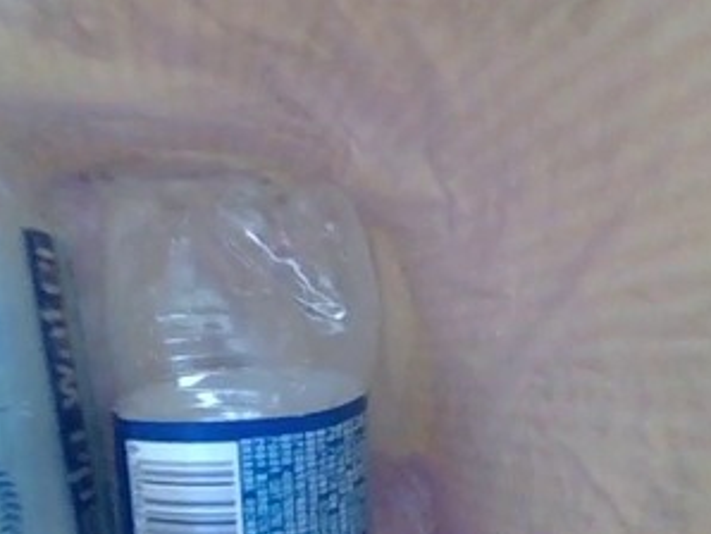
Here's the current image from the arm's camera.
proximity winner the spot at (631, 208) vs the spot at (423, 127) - the spot at (631, 208)
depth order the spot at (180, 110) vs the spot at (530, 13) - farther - the spot at (180, 110)
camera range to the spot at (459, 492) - 0.21 m
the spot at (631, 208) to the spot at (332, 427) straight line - 0.09 m
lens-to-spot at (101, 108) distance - 0.19 m
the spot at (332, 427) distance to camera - 0.19 m
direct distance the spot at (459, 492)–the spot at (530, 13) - 0.12 m
